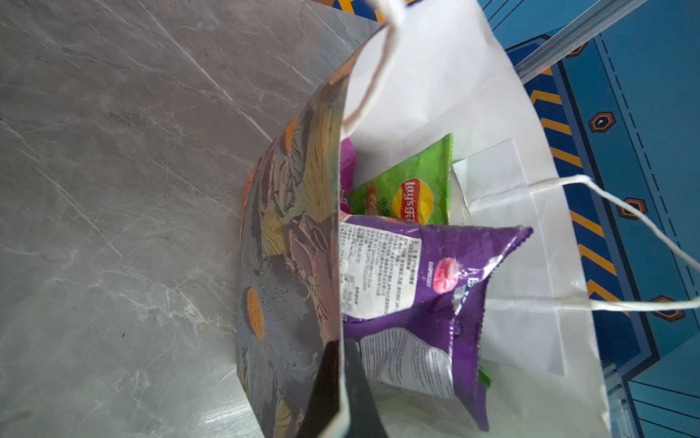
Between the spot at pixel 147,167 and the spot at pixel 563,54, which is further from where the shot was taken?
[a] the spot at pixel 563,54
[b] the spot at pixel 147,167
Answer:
a
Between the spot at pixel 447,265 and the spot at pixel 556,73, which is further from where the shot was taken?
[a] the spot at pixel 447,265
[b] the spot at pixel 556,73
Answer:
b
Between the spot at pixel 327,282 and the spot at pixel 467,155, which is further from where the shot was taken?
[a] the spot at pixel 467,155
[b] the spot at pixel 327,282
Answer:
a
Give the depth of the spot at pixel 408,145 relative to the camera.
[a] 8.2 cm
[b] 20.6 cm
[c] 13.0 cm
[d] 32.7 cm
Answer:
b
